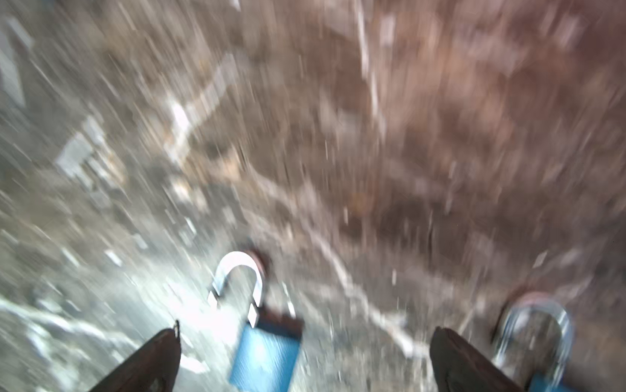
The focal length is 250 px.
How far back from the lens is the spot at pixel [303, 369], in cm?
I'd estimate 15.9 cm.
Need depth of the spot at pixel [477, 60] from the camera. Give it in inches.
6.4 in, roughly.
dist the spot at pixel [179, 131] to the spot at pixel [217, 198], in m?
Looks like 0.048 m.
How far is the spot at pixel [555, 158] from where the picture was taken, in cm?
Roughly 16.2 cm from the viewpoint.
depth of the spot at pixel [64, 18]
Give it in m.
About 0.162 m.
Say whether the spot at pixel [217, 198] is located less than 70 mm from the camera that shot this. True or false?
False
